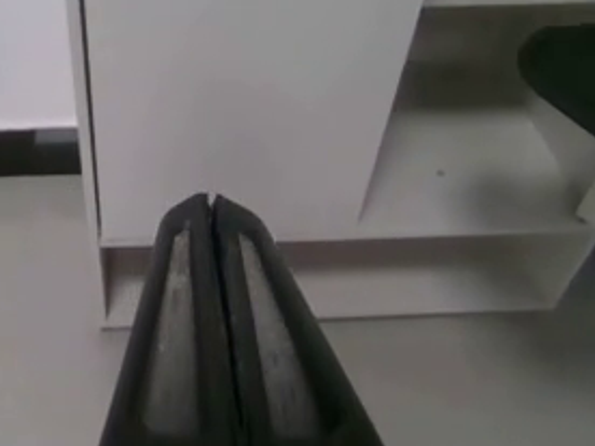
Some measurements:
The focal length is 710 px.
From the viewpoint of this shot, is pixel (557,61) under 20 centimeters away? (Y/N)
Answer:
N
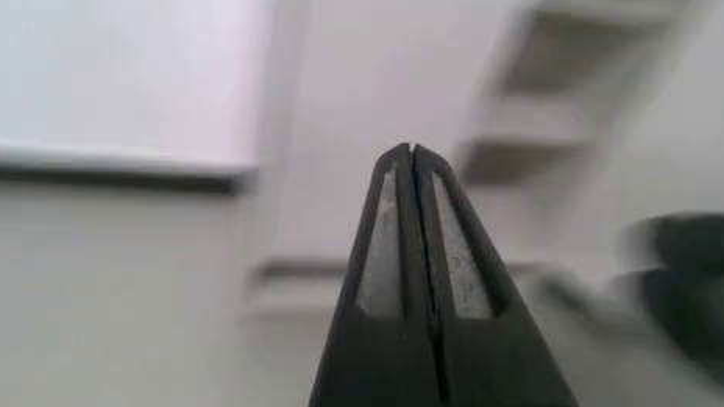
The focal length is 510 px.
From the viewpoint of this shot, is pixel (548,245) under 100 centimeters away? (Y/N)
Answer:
Y
